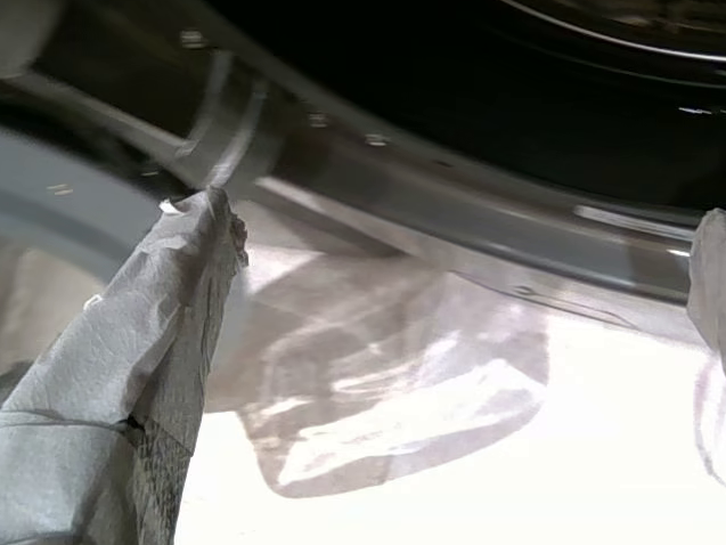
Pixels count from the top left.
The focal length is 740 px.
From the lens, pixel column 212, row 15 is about 32.1 cm away.
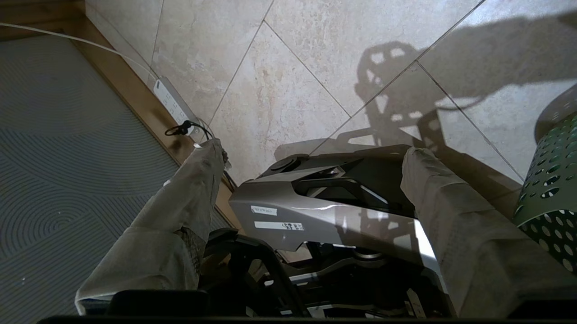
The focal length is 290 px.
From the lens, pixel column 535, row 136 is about 47.0 cm away.
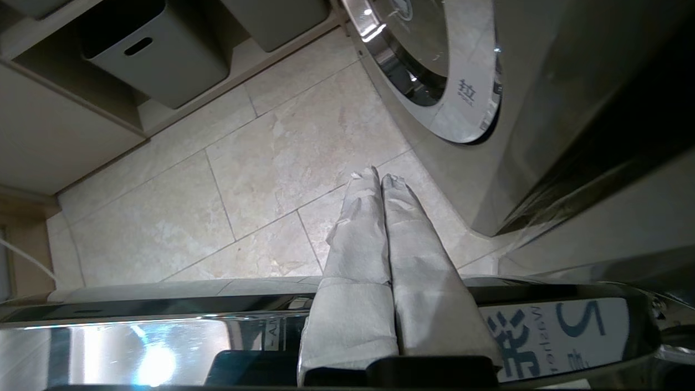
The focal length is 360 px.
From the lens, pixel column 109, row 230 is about 119.2 cm away.
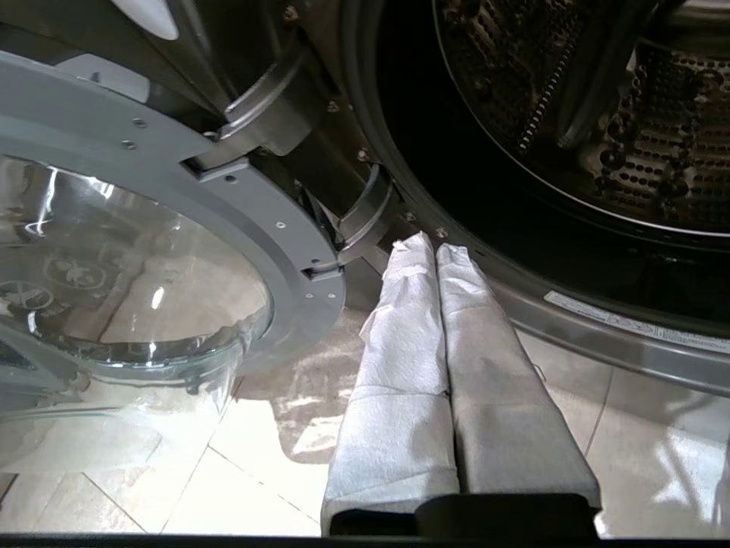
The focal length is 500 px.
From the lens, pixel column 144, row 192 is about 33.5 cm away.
